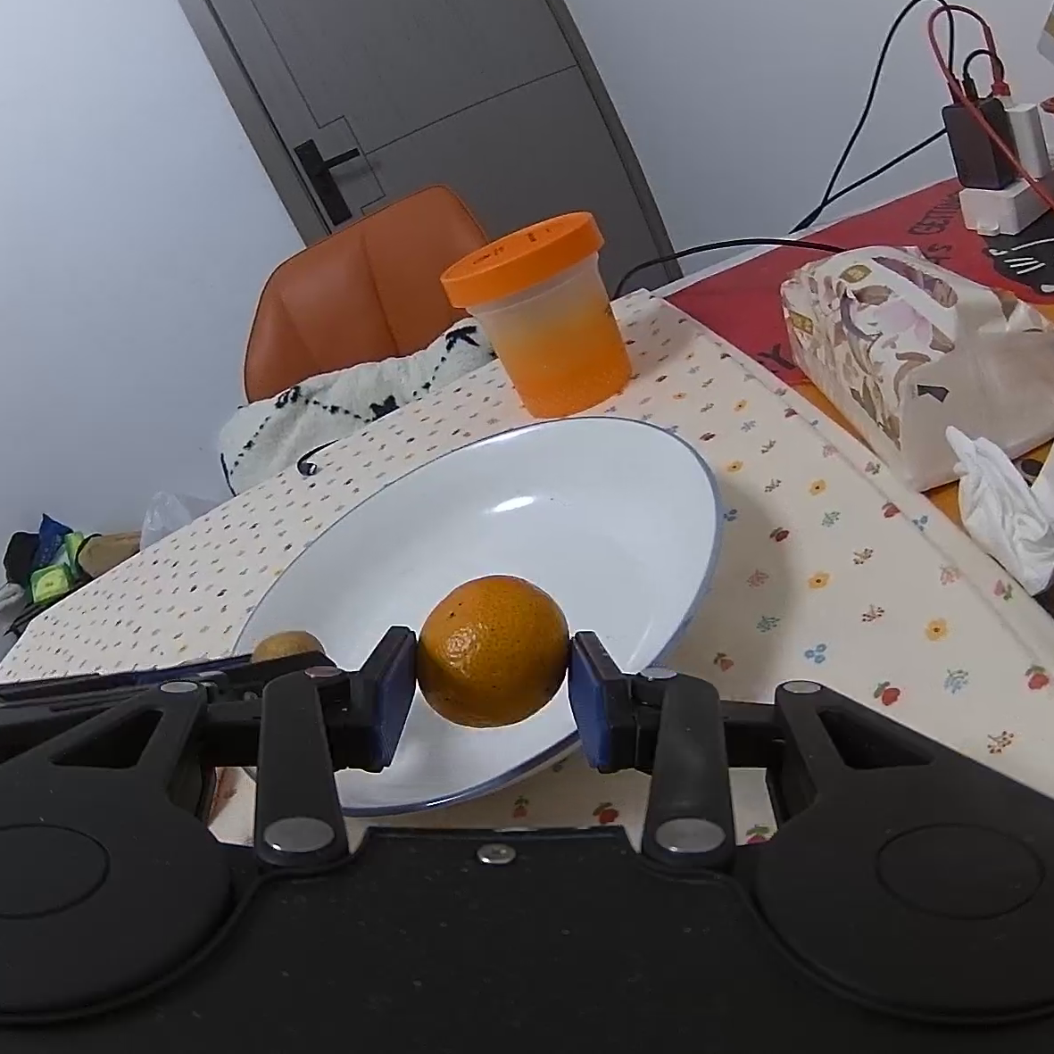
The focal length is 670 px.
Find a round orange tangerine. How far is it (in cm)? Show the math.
Pixel: (493, 649)
Endpoints: (493, 576), (493, 727)
Size in the image = 727 - 576 = 151 px
True size ~ 3.1 cm
Depth = focal length * true size / size in the image = 670 * 3.1 / 151 = 13.8 cm
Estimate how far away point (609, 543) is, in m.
0.270
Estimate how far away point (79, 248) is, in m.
1.509
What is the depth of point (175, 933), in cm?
4.0
